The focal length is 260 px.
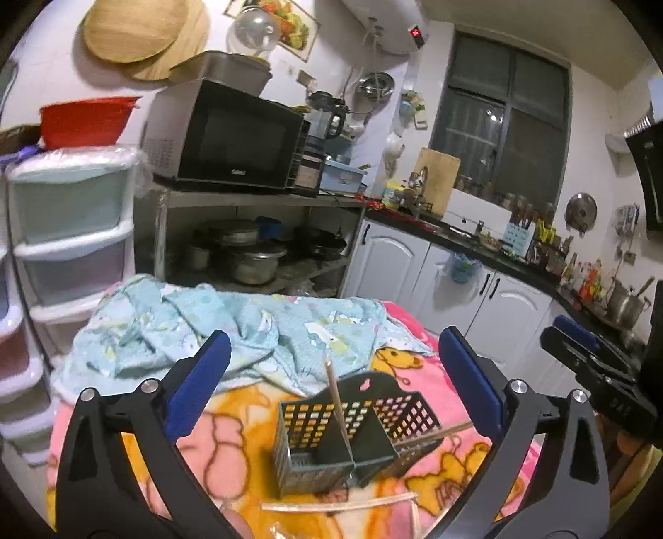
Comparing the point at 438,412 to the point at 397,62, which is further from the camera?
the point at 397,62

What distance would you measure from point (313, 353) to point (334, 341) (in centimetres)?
6.0

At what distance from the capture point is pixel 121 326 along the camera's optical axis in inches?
12.78

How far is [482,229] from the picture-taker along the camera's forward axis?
1619mm

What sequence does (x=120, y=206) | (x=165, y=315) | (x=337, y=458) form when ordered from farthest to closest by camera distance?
1. (x=120, y=206)
2. (x=165, y=315)
3. (x=337, y=458)

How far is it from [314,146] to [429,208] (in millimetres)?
1160

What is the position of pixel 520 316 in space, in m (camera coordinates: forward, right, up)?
(1.134, 1.069, -0.296)

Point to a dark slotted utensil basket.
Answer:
(352,440)

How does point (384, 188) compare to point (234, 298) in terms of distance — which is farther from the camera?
point (384, 188)

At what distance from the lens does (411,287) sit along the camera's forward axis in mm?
1442

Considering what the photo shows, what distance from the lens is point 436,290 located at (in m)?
1.37

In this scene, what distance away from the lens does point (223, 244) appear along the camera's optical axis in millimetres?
868

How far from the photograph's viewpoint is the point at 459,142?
5.737 feet

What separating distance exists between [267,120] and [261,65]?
171mm

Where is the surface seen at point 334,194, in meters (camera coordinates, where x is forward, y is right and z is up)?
(1.255, 0.015, 0.351)

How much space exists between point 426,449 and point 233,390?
285 mm

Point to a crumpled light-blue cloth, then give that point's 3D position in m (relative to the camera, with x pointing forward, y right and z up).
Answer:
[232, 328], at (0.401, -0.167, -0.108)

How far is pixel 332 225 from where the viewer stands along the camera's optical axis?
1.61 meters

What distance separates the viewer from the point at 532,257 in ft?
4.63
